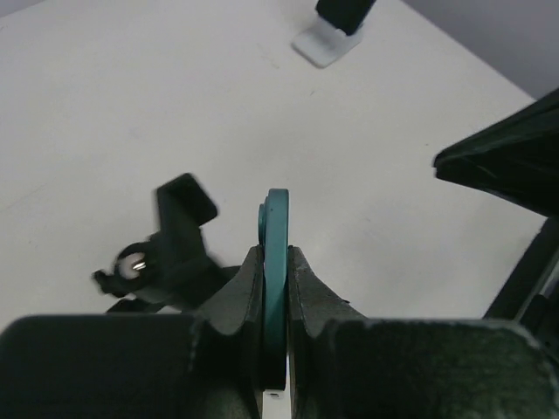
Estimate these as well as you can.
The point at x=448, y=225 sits seventeen inches from the camera.
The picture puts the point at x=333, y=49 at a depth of twenty inches.
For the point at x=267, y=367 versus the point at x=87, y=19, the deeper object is the point at x=87, y=19.
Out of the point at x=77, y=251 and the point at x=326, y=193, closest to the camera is the point at x=77, y=251.
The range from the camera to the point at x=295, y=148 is seventeen inches.
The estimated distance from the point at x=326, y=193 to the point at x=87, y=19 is sixteen inches.
